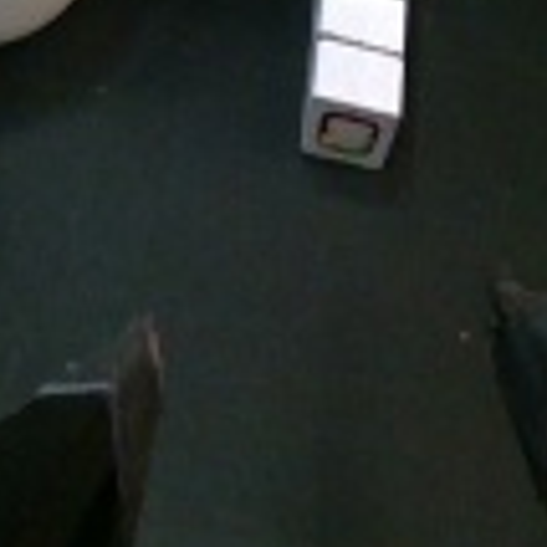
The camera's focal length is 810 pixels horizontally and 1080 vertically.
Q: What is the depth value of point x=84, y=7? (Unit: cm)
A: 47
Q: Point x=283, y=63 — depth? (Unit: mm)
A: 470
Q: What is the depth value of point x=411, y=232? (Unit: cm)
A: 45
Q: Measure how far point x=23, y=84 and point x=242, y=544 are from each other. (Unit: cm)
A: 22
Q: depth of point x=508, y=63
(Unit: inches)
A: 19
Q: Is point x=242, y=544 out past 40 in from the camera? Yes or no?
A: No
